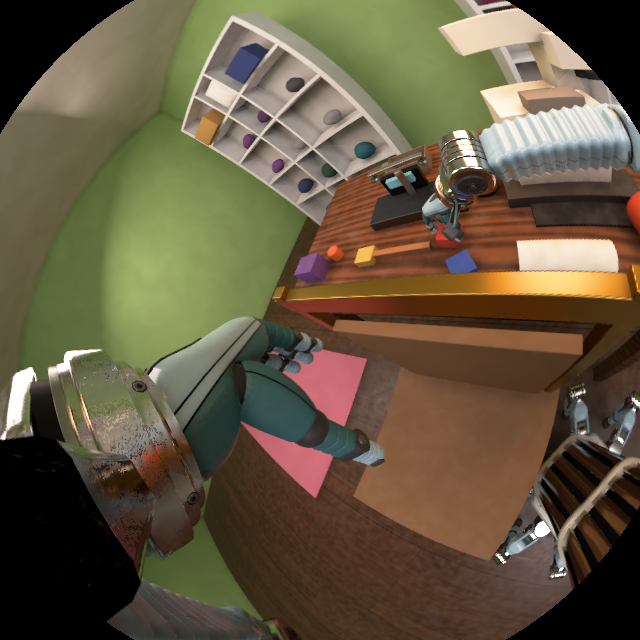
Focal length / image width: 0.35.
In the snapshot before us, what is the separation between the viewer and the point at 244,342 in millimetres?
92

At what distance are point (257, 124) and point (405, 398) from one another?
2.186 m

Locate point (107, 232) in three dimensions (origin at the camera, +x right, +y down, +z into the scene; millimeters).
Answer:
(-2207, -909, 1433)

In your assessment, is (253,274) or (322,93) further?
(253,274)

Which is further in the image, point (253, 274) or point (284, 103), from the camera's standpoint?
point (253, 274)

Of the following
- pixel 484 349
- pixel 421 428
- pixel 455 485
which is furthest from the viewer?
pixel 421 428

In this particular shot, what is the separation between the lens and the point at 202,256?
7.154ft

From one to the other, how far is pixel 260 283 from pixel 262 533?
2.716 meters

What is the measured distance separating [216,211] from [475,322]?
2.709 meters

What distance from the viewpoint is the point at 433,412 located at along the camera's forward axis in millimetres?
493

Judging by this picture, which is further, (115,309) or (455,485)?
(115,309)

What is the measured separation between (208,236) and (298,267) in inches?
81.01

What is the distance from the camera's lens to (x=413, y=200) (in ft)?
1.598

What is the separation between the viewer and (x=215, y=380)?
0.063m

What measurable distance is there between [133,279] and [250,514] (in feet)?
8.486

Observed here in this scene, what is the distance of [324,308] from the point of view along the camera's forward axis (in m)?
0.287

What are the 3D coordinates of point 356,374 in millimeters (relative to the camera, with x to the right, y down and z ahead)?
(228, 340, 1352)

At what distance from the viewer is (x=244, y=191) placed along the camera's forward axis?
241.2 centimetres

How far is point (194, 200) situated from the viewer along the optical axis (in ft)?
6.665

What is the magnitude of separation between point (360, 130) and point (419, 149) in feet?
4.070

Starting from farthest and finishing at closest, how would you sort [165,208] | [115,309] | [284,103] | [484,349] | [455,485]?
[165,208], [115,309], [284,103], [455,485], [484,349]

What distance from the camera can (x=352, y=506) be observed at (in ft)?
3.144

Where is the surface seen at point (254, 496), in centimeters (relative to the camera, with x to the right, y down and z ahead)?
(-60.1, 161.9, 153.6)
